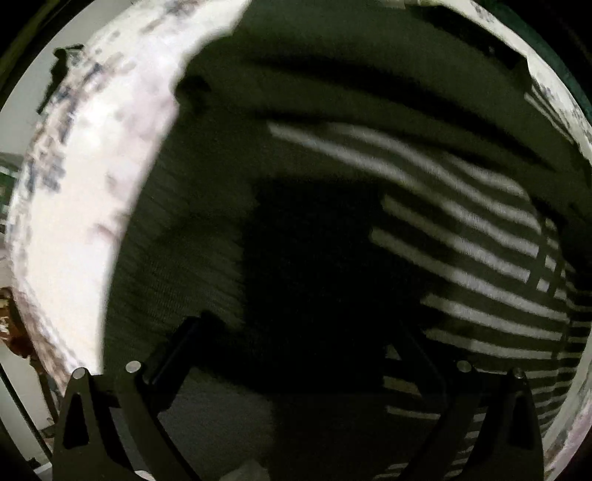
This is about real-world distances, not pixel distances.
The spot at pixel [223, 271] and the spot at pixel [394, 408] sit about 13.8cm from each other.
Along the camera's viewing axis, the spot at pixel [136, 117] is 13.3cm out.
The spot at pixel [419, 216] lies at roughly 11.5cm from the camera.
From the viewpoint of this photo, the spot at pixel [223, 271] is 12.1cm away.
